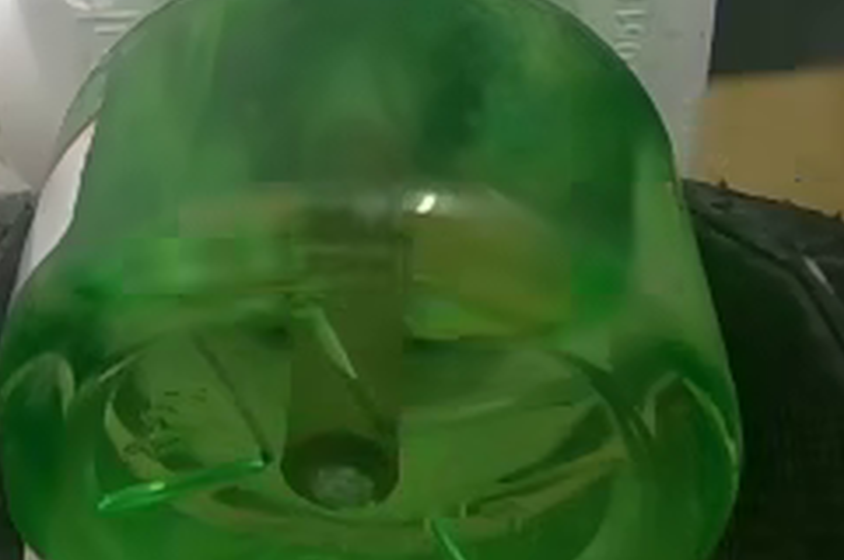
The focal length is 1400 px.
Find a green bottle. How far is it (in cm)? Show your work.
Pixel: (362, 390)
Edges: (8, 322), (712, 322)
Apparent span = 712 - 8 = 704 px
Physical span ≈ 3.6 cm
Depth = focal length * physical span / apparent span = 1400 * 3.6 / 704 = 7.2 cm
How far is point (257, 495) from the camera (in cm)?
7.8
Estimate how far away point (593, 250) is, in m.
0.07
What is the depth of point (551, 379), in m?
0.07
